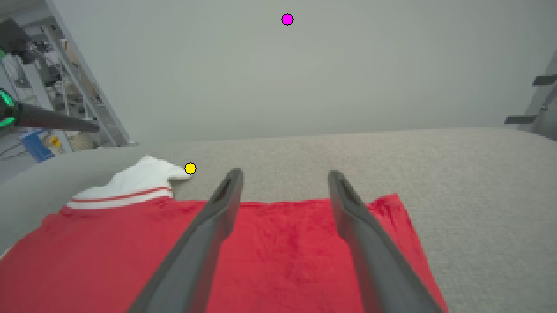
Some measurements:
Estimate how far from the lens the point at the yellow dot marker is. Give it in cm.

About 31.4 centimetres from the camera.

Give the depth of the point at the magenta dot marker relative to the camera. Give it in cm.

42.7 centimetres from the camera.

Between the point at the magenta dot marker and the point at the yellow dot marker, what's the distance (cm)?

Best guess: 34.9 centimetres.

